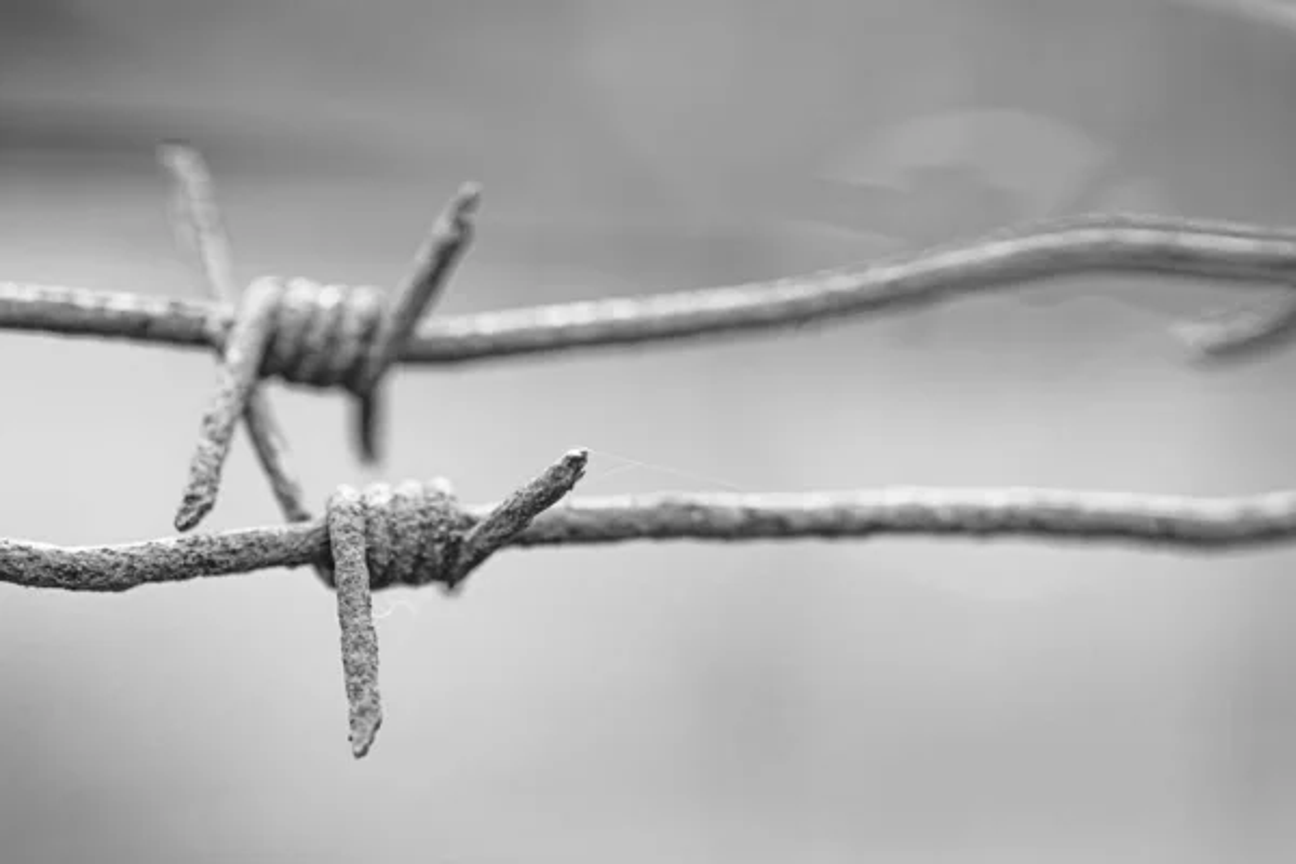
> Quick one: depth of pixel 1236,238?
Around 11 centimetres
> How far is the out-of-focus branch-like wire at 223,288 from where the picture was taken?
Around 11 centimetres
> How far is the twisted wire knot at 318,353 from where the picture was taken?
Around 10 centimetres
> What's the camera's distance to pixel 366,374?
Around 10 centimetres
> 20 centimetres: is pixel 1180,532 farther than that from the camera?
No
> What depth does the camera see pixel 1249,255 at?
Around 11 centimetres
